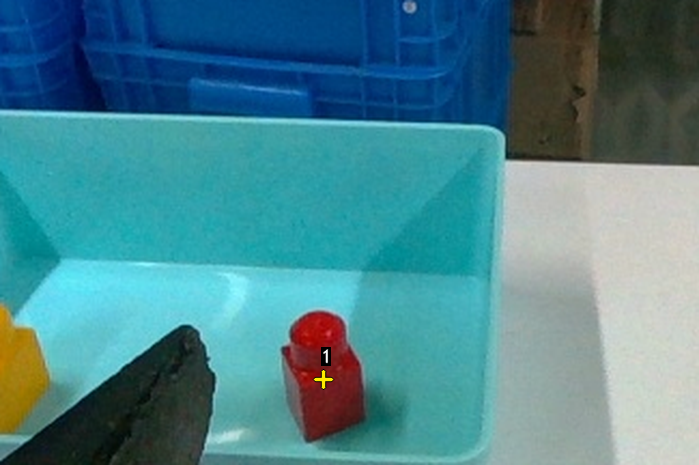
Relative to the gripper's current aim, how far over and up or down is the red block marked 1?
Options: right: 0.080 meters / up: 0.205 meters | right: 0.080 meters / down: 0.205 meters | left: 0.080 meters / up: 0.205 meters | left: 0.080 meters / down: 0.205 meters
left: 0.080 meters / down: 0.205 meters
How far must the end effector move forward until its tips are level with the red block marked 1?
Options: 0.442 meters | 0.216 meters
0.216 meters
